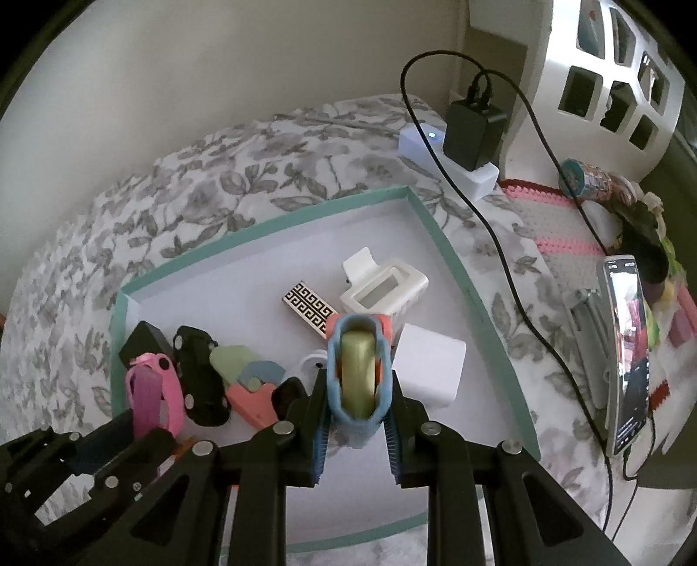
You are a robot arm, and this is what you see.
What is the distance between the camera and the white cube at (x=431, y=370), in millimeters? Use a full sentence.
The estimated depth of the white cube at (x=431, y=370) from the camera is 141 millimeters.
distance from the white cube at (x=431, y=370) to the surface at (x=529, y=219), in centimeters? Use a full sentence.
The distance separating the white cube at (x=431, y=370) and the surface at (x=529, y=219) is roughly 21.7 centimeters.
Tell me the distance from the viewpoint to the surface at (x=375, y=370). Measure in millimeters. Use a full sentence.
The surface at (x=375, y=370) has a depth from the camera of 85 millimeters.
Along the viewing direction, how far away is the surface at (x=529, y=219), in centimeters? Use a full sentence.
The distance between the lens and the surface at (x=529, y=219) is 23.4 centimeters.
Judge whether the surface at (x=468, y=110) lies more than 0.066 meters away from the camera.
yes
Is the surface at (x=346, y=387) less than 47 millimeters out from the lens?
no
